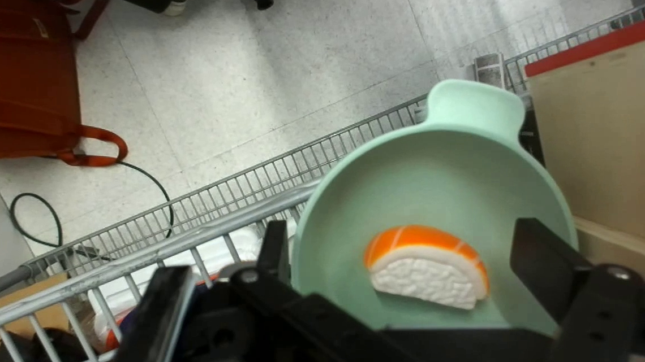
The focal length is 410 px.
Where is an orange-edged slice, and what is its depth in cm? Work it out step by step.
Pixel: (425, 266)
Endpoints: (365, 250), (487, 276)
Apparent size = √((487 - 365)² + (276 - 250)²) = 125 px
Real size ≈ 5.6 cm
Distance = focal length · real size / apparent size = 410 · 5.6 / 125 = 18.4 cm
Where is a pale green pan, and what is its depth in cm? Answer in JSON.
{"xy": [444, 174], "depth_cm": 18.4}
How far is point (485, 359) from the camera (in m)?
0.087
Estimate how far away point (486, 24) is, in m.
0.889
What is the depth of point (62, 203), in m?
0.933
